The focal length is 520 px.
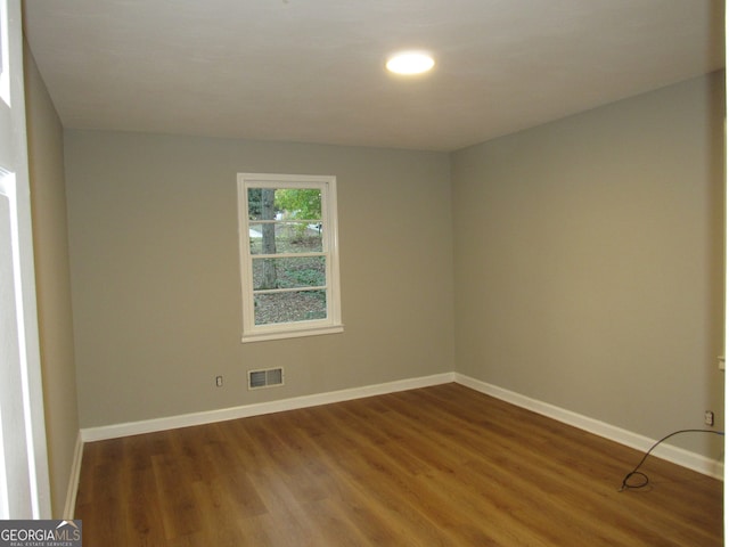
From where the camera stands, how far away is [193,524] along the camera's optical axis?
278cm

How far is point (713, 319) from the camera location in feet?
10.1

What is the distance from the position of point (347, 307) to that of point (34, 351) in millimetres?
4106

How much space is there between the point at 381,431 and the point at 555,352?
1547 millimetres

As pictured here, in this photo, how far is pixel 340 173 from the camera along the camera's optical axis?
4840 mm

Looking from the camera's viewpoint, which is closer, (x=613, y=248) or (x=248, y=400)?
(x=613, y=248)

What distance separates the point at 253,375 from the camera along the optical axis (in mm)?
4547

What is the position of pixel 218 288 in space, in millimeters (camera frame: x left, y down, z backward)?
(1243, 131, -4387)

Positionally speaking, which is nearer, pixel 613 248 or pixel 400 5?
pixel 400 5

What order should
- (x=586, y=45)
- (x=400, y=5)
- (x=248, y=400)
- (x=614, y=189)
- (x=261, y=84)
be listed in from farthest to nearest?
1. (x=248, y=400)
2. (x=614, y=189)
3. (x=261, y=84)
4. (x=586, y=45)
5. (x=400, y=5)

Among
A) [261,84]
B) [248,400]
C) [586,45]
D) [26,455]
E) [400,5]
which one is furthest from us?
[248,400]

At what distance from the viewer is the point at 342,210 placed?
4.86 m

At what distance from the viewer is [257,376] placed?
180 inches

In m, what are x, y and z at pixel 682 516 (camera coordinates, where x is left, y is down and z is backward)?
(-1.67, 1.27, -2.71)

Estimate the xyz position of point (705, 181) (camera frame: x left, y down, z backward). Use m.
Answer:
(-2.03, -0.55, -3.08)

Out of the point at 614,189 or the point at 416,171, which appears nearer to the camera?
the point at 614,189

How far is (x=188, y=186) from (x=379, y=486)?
2773 millimetres

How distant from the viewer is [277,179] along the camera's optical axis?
15.1ft

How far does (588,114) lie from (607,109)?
164 mm

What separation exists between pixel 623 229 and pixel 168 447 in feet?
12.0

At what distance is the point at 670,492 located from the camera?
117 inches

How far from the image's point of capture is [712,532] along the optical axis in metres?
2.55

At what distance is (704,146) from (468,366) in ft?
9.64
